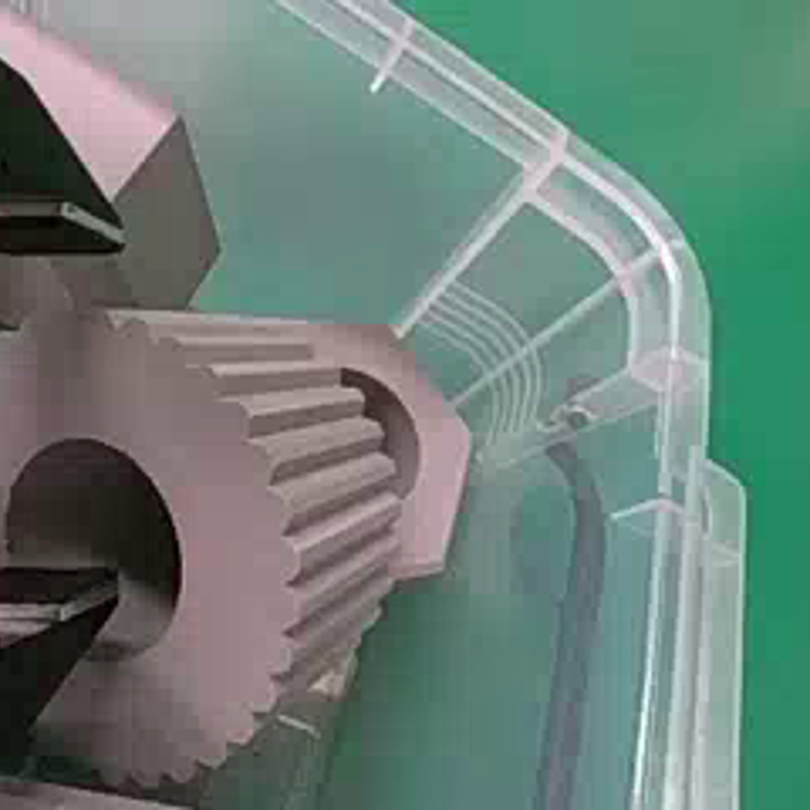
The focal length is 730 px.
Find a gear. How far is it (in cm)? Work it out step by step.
Pixel: (173, 460)
Opposite edges: (69, 314), (273, 707)
Apparent span = √((273 - 69)² + (707 - 314)²) = 443 px
Actual span ≈ 9.0 cm
Distance = focal length × actual span / apparent span = 730 × 9.0 / 443 = 14.8 cm
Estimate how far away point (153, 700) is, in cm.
15.2
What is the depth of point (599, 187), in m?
0.194
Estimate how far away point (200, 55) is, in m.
0.189
